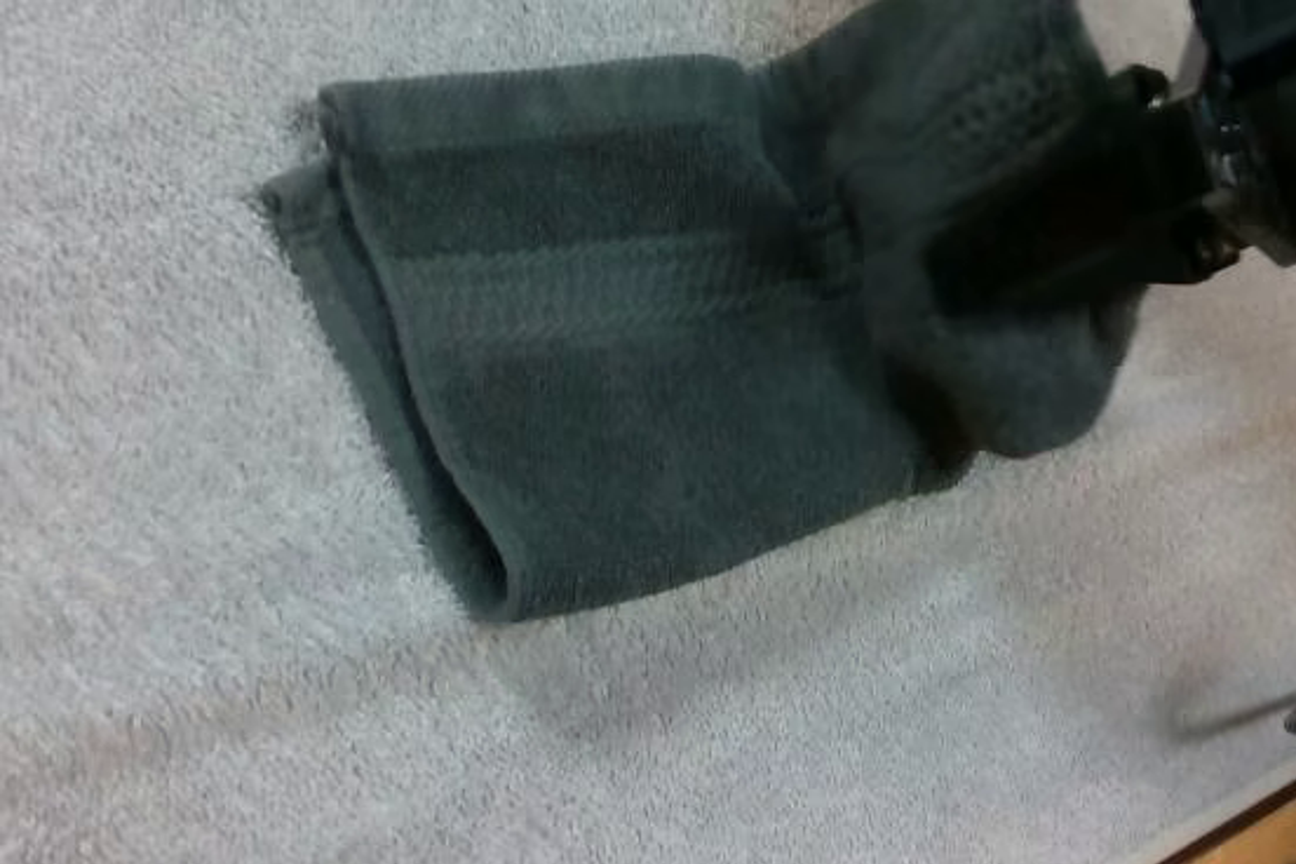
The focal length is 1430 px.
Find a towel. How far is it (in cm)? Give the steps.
Location: (639, 329)
Edges: (671, 59), (748, 558)
Size in the image = sqrt((748 - 671)^2 + (558 - 59)^2) = 505 px
Actual size: about 15.2 cm
Depth = focal length * actual size / size in the image = 1430 * 15.2 / 505 = 43.0 cm
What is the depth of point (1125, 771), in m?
0.48
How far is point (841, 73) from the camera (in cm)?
42.0
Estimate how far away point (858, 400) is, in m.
0.43
